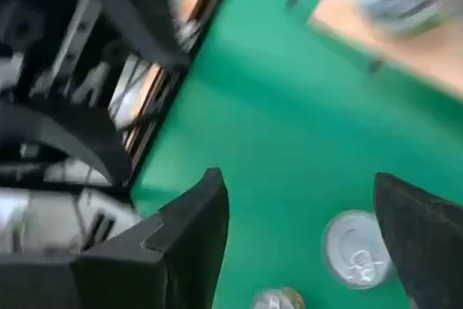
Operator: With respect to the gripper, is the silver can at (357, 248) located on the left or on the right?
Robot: Right.
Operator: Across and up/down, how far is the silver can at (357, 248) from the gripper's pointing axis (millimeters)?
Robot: Right 86 millimeters; down 204 millimeters.
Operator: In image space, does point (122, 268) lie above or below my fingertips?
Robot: Below.
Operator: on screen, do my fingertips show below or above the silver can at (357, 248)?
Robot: Above.
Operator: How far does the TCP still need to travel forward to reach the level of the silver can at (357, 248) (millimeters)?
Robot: 209 millimeters.
